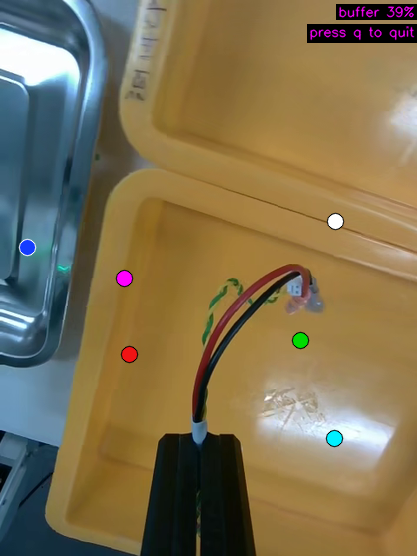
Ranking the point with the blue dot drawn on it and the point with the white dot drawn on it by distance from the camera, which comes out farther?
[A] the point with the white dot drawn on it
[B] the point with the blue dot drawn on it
B
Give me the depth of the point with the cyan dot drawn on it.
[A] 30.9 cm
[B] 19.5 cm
A
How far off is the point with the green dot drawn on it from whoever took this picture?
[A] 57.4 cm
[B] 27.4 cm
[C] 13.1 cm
B
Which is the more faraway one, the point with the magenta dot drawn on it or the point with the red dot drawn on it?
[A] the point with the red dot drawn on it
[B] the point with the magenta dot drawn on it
A
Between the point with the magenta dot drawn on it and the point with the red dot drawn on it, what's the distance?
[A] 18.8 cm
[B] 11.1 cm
B
